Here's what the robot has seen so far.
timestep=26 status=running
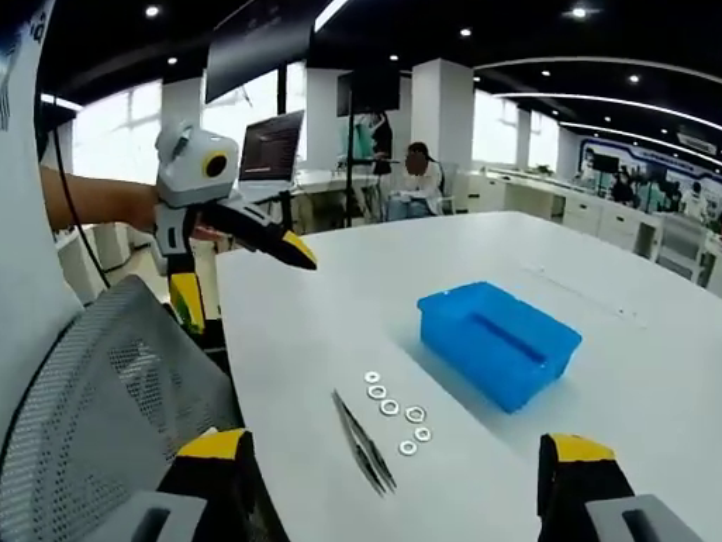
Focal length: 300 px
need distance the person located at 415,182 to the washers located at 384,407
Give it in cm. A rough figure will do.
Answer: 242
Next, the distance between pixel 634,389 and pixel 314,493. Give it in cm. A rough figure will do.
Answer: 37
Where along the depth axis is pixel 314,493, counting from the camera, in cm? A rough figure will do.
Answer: 17
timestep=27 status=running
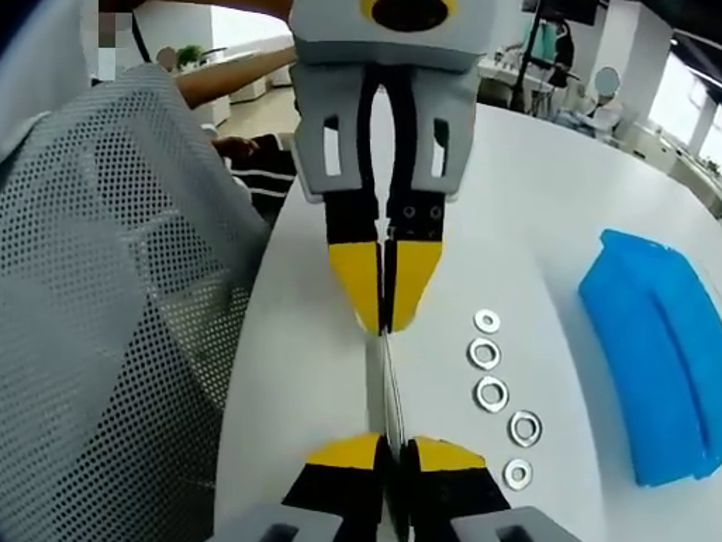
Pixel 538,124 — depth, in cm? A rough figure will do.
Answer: 50
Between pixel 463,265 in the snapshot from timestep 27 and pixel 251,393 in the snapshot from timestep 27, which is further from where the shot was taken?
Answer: pixel 463,265 in the snapshot from timestep 27
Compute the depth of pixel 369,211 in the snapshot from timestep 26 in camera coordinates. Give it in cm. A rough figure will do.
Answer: 251
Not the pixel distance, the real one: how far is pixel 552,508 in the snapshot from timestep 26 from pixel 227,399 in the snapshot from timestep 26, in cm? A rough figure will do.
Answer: 31
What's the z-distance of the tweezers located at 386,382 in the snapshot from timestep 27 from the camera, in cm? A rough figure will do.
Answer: 13
